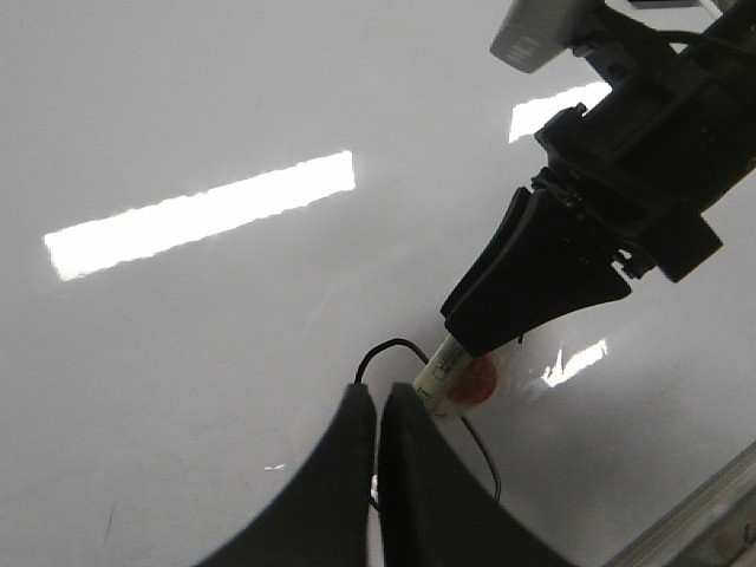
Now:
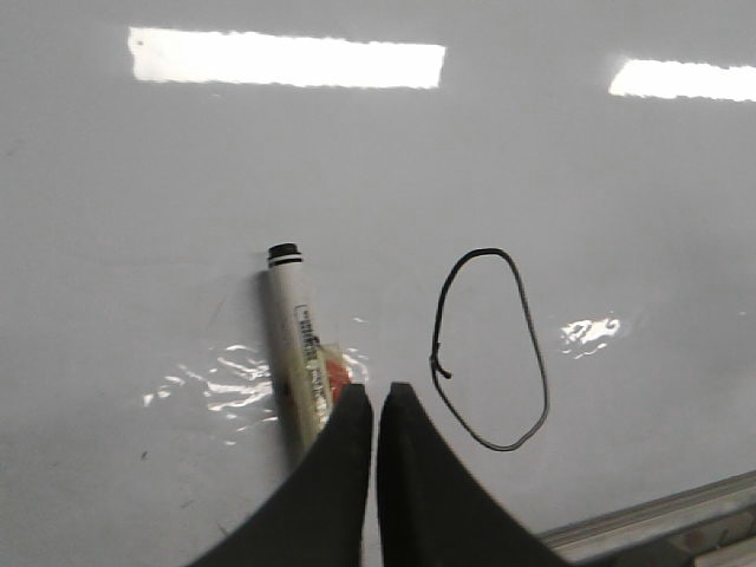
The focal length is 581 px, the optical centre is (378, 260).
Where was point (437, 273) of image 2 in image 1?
[340, 387]
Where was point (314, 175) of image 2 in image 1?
[181, 338]
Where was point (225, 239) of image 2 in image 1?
[100, 439]
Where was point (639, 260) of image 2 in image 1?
hidden
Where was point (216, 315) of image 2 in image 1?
[111, 525]
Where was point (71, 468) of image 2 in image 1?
out of view
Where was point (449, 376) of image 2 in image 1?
hidden
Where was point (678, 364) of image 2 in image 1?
[612, 384]
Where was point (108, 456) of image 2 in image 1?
out of view
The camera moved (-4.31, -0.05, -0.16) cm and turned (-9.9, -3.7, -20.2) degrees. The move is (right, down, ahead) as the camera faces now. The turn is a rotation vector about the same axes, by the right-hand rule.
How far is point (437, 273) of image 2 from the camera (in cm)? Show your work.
Same point in image 1: (340, 387)
Lens distortion: small
With the camera's turn undone = (340, 387) rotated by (9.9, 3.7, 20.2) degrees = (354, 273)
Parallax in x = 354 - 437 = -83 px
Pixels from centre = 354 - 378 = -24 px
Depth = (focal length · move right - pixels from centre · move ahead) / parallax = (581 · (-4.31) - (-24) · (-0.16)) / (-83) = (-2504.11 - 3.84) / (-83) = -2507.95 / (-83) = 30.2 cm
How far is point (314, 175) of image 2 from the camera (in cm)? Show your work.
Same point in image 1: (181, 338)
Lens distortion: small
With the camera's turn undone = (181, 338) rotated by (9.9, 3.7, 20.2) degrees = (224, 174)
Parallax in x = 224 - 314 = -90 px
Pixels from centre = 224 - 378 = -154 px
Depth = (focal length · move right - pixels from centre · move ahead) / parallax = (581 · (-4.31) - (-154) · (-0.16)) / (-90) = (-2504.11 - 24.64) / (-90) = -2528.75 / (-90) = 28.1 cm
